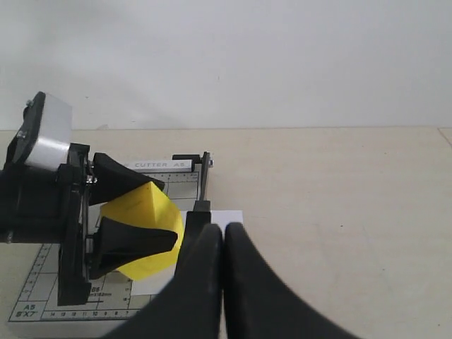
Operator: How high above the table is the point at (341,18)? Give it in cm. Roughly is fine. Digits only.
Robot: 19
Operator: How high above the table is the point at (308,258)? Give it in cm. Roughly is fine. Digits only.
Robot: 0
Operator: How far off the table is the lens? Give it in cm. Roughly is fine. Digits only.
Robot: 36
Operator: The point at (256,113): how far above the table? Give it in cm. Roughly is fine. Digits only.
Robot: 3
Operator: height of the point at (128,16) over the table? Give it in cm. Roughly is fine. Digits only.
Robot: 20
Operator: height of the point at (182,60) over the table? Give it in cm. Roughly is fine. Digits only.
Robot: 13
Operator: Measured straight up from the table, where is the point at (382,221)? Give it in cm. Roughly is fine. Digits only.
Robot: 0
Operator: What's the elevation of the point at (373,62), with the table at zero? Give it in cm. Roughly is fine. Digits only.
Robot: 12
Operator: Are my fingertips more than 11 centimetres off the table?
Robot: yes
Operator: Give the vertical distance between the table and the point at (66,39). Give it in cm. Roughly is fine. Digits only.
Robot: 17
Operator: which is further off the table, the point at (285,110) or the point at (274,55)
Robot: point at (274,55)
